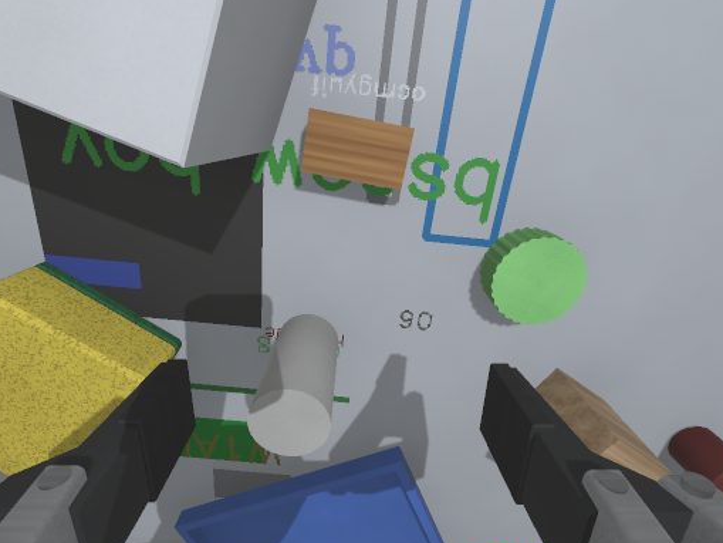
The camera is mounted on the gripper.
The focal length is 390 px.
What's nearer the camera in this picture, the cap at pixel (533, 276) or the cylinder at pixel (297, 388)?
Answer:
the cylinder
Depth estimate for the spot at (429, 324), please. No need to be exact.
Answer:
0.19 metres
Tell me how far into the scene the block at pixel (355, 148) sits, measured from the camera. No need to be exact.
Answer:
0.14 metres
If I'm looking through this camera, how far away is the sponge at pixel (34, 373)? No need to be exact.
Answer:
0.15 metres
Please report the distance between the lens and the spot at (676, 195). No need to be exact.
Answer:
0.17 metres
